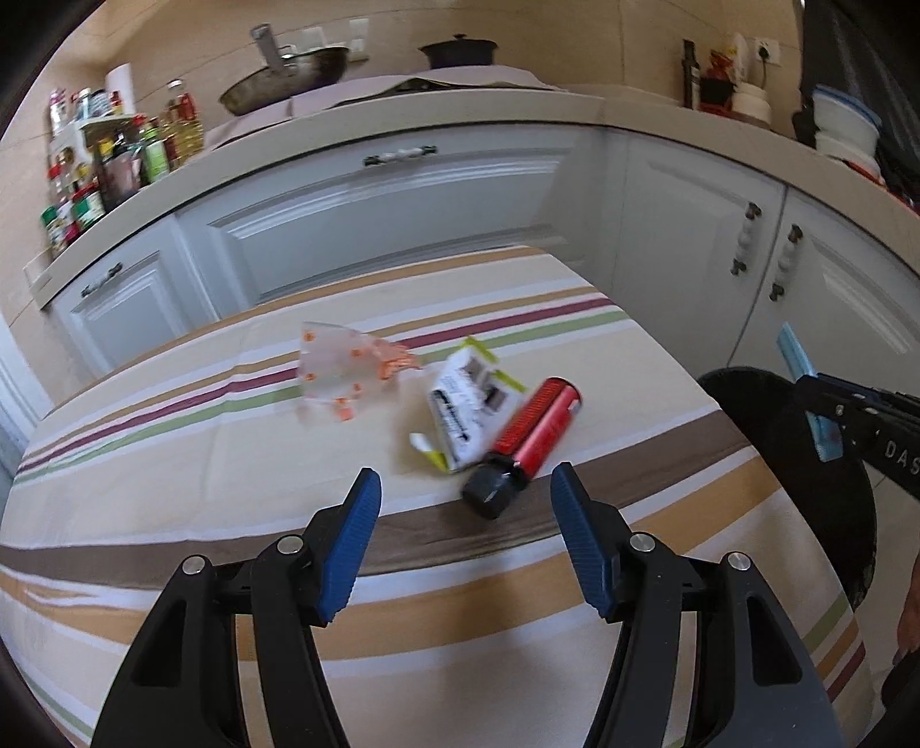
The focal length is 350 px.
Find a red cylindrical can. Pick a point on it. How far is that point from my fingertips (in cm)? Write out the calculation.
Where the fingertips would meet: at (463, 478), depth ~ 13.1 cm
Red cylindrical can: at (509, 466), depth ~ 13.6 cm
Forward = object depth - fingertip depth = 13.6 - 13.1 = 0.5 cm
Right of the fingertips ~ 1.8 cm
Down from the fingertips ~ -0.3 cm
Straight-line distance = sqrt(forward**2 + right**2 + down**2) = sqrt(0.5**2 + 1.8**2 + (-0.3)**2) = 1.9 cm
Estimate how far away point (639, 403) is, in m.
0.175
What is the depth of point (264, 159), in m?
0.382
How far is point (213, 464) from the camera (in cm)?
16.6
